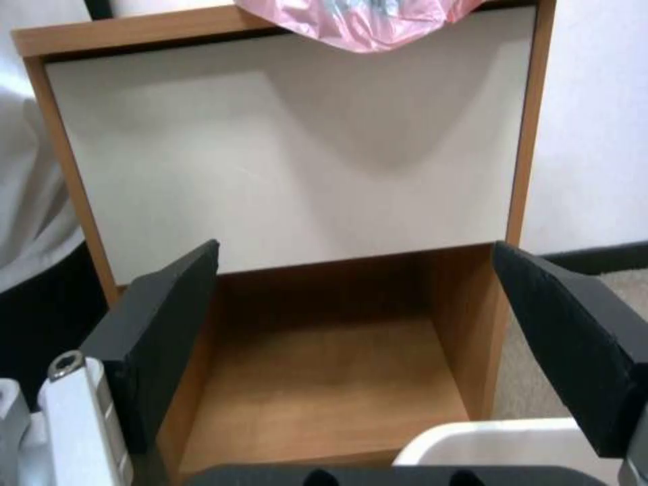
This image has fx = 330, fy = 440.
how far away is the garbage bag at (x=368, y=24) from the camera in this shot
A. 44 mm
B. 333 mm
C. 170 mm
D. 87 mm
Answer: C.
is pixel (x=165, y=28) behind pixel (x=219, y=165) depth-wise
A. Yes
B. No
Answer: B.
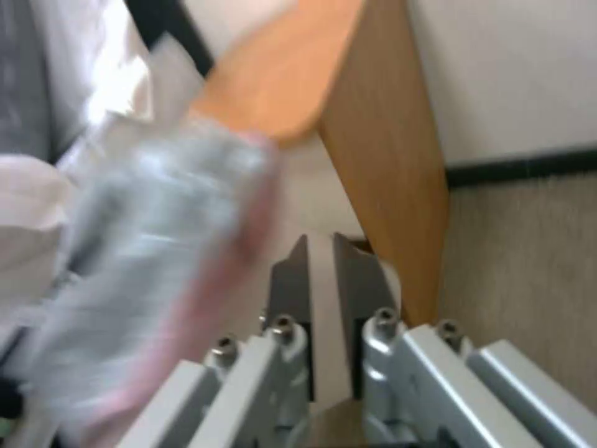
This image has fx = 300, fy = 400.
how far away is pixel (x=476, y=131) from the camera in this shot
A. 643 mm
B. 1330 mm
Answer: A.
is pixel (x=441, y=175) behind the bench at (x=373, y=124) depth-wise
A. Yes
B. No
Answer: A.
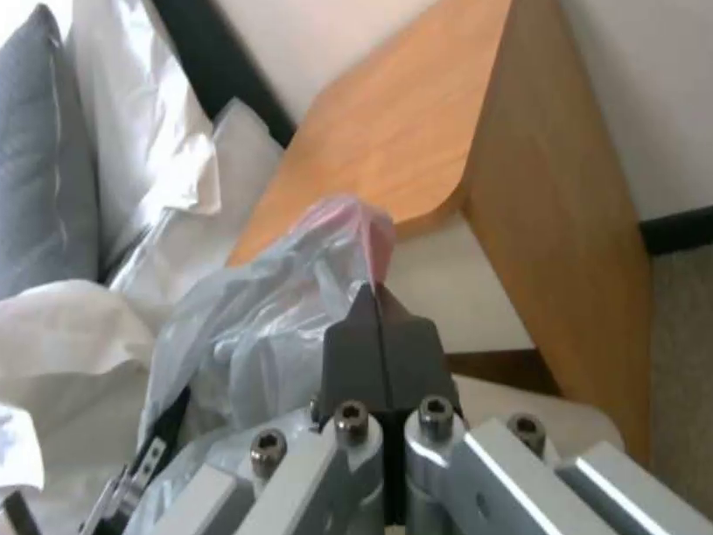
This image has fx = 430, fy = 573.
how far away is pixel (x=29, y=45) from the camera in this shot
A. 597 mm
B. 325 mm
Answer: A.
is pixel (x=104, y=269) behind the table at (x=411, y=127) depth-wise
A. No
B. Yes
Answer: B.
